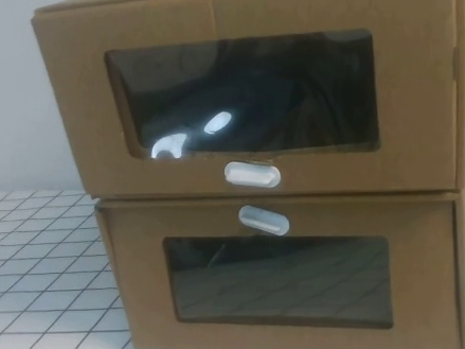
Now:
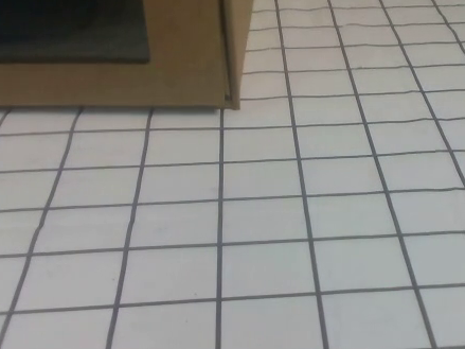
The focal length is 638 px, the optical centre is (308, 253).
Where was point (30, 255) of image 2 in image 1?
out of view
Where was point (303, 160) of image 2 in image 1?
out of view
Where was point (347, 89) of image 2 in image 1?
out of view
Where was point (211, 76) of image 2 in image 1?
[445, 339]
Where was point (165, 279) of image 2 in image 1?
out of view
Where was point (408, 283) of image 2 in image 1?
out of view
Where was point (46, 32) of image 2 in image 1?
[310, 302]
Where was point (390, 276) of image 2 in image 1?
out of view
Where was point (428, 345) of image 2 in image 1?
out of view
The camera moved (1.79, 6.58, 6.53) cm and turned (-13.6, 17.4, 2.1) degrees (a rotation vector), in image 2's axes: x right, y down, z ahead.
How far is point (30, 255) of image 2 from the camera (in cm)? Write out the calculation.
Same point in image 1: out of view, so can't triangulate
Depth ≈ 33.5 cm
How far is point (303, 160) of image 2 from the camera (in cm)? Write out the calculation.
Same point in image 1: out of view, so can't triangulate
Depth ≈ 40.9 cm
